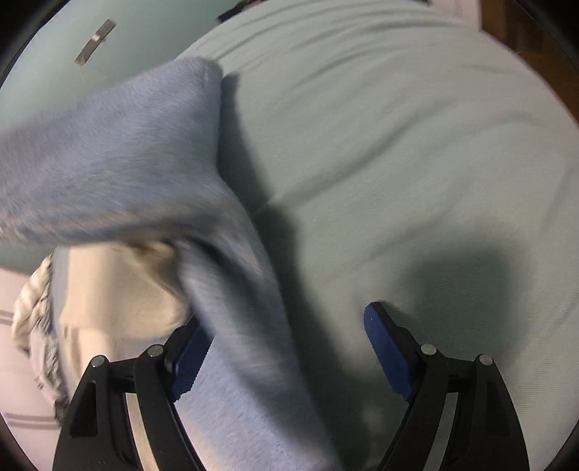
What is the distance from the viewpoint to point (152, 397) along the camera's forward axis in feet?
0.145

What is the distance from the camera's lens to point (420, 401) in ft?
0.147

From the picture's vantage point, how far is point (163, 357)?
2.63 inches

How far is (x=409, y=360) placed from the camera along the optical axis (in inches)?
2.58

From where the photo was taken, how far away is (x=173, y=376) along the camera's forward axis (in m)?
0.061

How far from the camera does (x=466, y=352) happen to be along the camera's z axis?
0.270 feet
